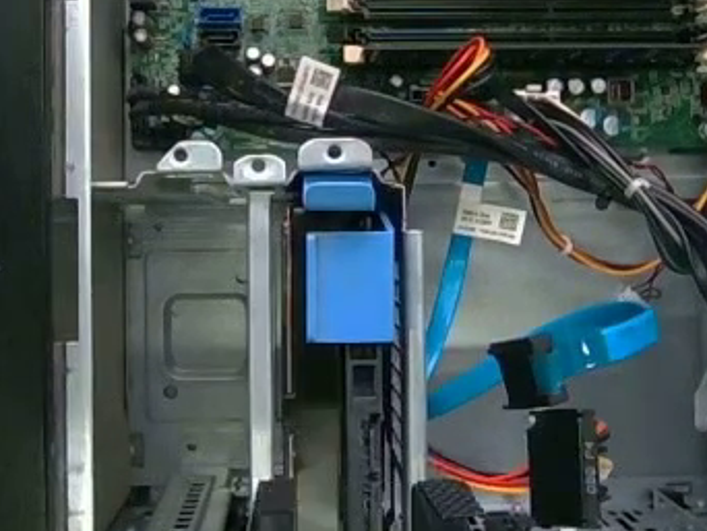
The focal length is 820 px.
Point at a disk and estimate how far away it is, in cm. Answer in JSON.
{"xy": [344, 286], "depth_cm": 19.4}
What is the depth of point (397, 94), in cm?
33.4
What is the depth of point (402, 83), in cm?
33.3
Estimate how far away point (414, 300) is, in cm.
20.4
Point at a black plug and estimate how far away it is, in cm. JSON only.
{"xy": [559, 455], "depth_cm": 17.5}
